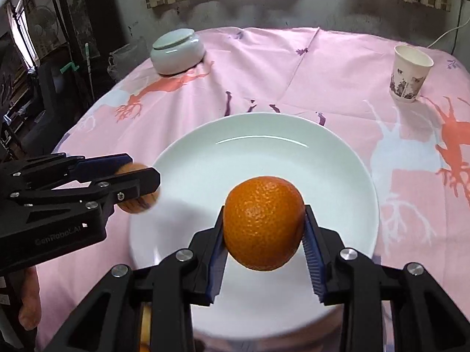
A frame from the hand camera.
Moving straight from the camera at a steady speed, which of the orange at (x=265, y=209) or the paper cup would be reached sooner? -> The orange
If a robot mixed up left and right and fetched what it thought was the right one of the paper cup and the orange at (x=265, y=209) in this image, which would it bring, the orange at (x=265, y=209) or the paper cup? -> The orange
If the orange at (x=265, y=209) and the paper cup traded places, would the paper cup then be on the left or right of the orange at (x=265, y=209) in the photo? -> Left
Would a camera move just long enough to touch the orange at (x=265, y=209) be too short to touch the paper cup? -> Yes
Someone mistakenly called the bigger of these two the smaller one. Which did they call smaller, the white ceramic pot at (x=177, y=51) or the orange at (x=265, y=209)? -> The white ceramic pot
